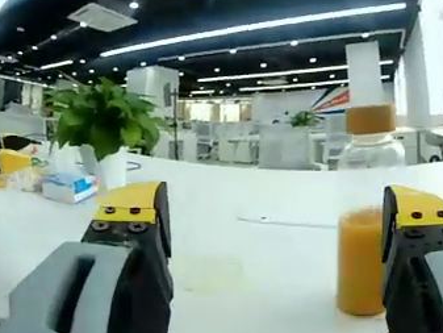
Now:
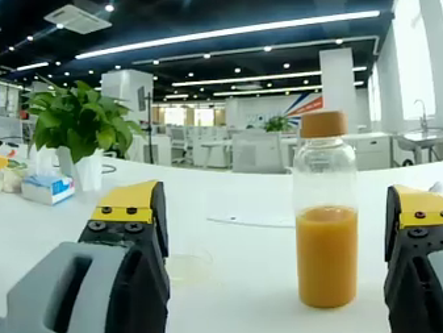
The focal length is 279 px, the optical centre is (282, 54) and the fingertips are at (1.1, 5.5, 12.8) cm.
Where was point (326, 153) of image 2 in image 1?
[370, 150]
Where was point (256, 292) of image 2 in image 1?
[285, 297]
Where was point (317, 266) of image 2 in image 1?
[358, 270]
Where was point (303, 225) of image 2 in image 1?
[343, 225]
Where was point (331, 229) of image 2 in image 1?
[374, 230]
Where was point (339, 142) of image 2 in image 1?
[388, 139]
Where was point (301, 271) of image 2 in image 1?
[341, 276]
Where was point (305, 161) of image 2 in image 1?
[346, 158]
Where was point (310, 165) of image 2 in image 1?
[349, 162]
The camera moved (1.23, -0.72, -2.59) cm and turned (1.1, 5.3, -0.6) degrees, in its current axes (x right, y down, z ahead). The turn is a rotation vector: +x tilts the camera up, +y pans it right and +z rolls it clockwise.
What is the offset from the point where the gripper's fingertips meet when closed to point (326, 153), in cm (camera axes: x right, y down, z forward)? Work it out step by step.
In image 1: (370, 150)
Lens distortion: too large to triangulate
Depth ≈ 25.6 cm
Right of the camera ≈ 4.3 cm
Down from the camera ≈ 9.6 cm
From the fingertips = (right, down, depth) - fingertips = (4.3, 9.6, 25.6) - (1.1, 5.5, 12.8) = (3.2, 4.1, 12.8) cm
Would closing now pinch that exact spot? no
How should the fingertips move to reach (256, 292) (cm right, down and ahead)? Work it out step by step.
In image 1: (285, 297)
Lens distortion: too large to triangulate
Depth ≈ 23.9 cm
Right of the camera ≈ -3.0 cm
Down from the camera ≈ 28.2 cm
From the fingertips = (right, down, depth) - fingertips = (-3.0, 28.2, 23.9) - (1.1, 5.5, 12.8) = (-4.1, 22.7, 11.1) cm
Would closing now pinch that exact spot? no
